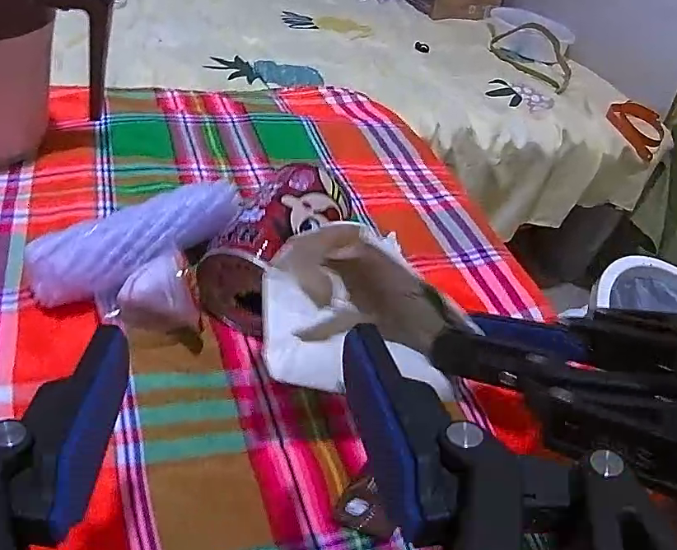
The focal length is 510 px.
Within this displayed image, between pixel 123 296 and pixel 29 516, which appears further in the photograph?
pixel 123 296

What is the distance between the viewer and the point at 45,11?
0.218m

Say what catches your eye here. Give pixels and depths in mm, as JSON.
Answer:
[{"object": "pale ribbed wrapper", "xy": [134, 240], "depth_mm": 213}, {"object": "small brown wrapper", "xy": [361, 511], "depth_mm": 183}, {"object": "bed", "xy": [324, 25], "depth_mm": 841}, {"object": "paper bag", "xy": [324, 297], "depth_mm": 195}]

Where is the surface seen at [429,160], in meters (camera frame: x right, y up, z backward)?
(0.077, 0.093, -0.412)

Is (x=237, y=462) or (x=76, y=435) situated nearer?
(x=76, y=435)

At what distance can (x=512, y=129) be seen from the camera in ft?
2.355

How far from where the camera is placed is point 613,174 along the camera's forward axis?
878 millimetres

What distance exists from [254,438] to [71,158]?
21.1 centimetres

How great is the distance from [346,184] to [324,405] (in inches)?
6.79

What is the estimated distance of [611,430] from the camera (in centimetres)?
12.7

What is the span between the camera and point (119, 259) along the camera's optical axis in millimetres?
206

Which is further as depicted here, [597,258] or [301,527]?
[597,258]

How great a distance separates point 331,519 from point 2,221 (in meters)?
0.225

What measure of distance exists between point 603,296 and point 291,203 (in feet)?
0.820

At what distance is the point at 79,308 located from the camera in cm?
21.2

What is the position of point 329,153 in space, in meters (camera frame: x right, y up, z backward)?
(-0.005, 0.089, -0.369)

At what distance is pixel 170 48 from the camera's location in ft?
2.050

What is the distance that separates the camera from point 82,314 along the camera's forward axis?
21.1cm
